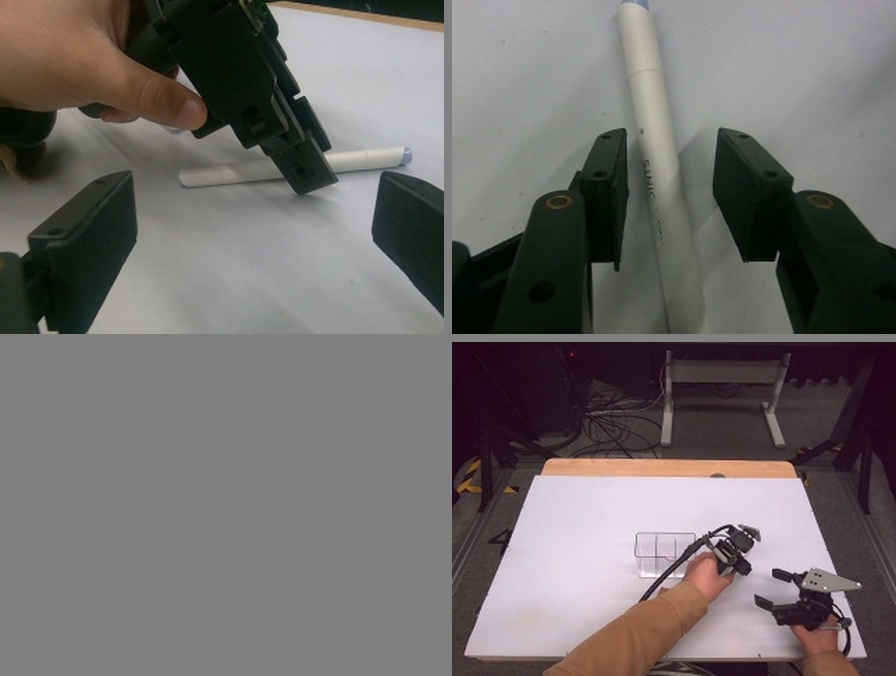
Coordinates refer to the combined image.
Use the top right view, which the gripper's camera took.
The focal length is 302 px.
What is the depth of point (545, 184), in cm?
11.3
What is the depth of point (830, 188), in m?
0.114
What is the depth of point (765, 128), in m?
0.116
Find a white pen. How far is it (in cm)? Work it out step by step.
Location: (655, 173)
Edge pixels: (645, 170), (679, 165)
Span in pixels = √((679 − 645)² + (170 − 165)²) = 34 px
Physical span ≈ 1.1 cm
Distance from the camera = focal length × physical span / span in pixels = 302 × 1.1 / 34 = 9.8 cm
